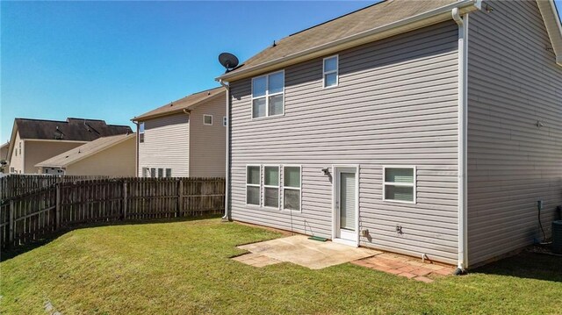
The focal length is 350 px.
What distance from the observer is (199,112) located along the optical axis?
19125mm

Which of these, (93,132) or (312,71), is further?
(93,132)

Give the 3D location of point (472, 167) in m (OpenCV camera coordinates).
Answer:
(3.86, 0.19, 7.03)

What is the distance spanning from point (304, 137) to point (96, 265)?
20.0 feet

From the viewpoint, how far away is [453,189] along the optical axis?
271 inches

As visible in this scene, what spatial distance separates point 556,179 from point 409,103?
6.11 metres

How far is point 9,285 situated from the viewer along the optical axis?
7273mm

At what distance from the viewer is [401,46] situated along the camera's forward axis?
7910 millimetres

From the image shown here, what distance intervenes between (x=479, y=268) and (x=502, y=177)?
7.60 ft

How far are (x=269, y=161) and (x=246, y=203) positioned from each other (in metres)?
1.88

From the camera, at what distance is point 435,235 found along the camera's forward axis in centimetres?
714

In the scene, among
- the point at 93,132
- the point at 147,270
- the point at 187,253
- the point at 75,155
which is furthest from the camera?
the point at 93,132

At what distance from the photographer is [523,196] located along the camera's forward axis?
28.5 ft

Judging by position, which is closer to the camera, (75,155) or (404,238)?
(404,238)

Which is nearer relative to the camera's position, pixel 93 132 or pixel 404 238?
pixel 404 238

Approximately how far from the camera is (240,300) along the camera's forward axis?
5102 millimetres

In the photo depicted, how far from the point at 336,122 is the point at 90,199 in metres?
9.37

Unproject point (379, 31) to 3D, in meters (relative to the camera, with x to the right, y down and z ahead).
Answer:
(2.26, -2.89, 8.00)

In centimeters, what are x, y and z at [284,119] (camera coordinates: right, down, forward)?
(10, -118, 1089)

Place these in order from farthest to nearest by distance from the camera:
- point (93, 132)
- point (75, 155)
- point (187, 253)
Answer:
point (93, 132) > point (75, 155) > point (187, 253)

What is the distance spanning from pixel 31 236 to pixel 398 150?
10718 millimetres

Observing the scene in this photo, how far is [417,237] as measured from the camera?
7449 mm

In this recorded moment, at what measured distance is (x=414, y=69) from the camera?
7652mm
